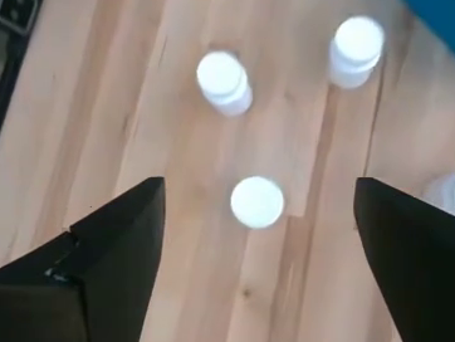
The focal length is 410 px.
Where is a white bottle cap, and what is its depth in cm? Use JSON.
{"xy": [255, 200], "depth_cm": 29.9}
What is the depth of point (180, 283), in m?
0.365
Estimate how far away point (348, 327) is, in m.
0.336
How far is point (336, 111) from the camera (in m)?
0.373
